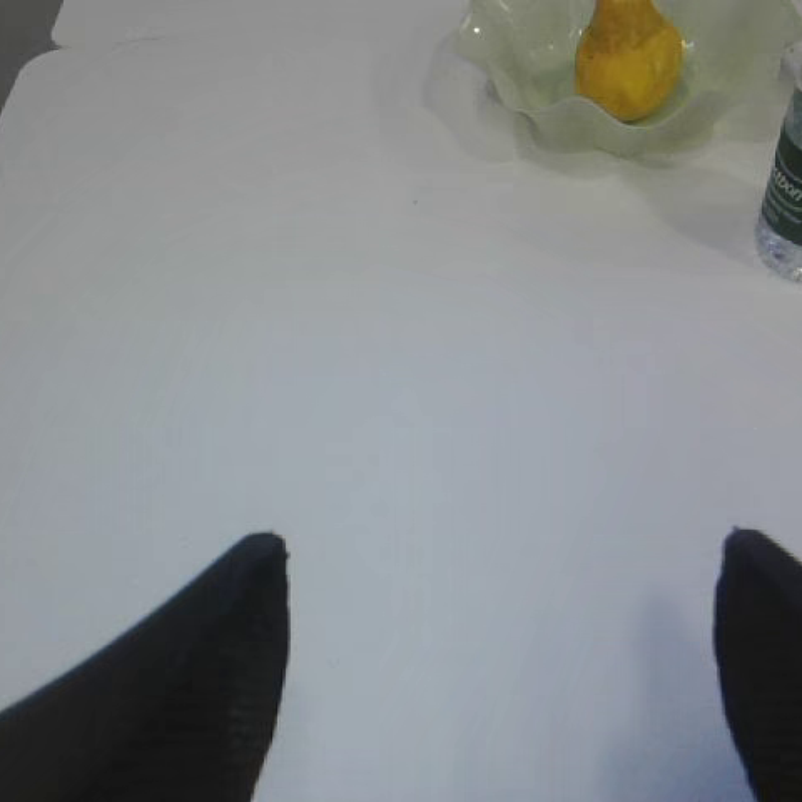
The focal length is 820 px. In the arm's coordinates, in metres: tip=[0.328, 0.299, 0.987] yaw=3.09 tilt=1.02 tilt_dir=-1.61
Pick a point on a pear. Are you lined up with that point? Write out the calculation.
Pear: at (629, 57)
Going straight down, the gripper lands: below the image
Offset right in the image ≈ 0.075 m
Offset up in the image ≈ 0.401 m
Image right, in the arm's axes = (cos(yaw), sin(yaw)) = (cos(3.09), sin(3.09)) = (-0.999, 0.052)
Image up, in the arm's axes = (-sin(yaw), cos(yaw)) = (-0.052, -0.999)
Move = offset right × image right + offset up × image up = 0.075 × (-0.999, 0.052) + 0.401 × (-0.052, -0.999) = (-0.096, -0.397) m
New position = tip + move = (0.328, 0.299) + (-0.096, -0.397) = (0.232, -0.098) m
Length of the move = √((-0.096)² + (-0.397)²) = 0.408 m
Lined up (within 0.02 m)? 0.408 ≥ 0.02, so no
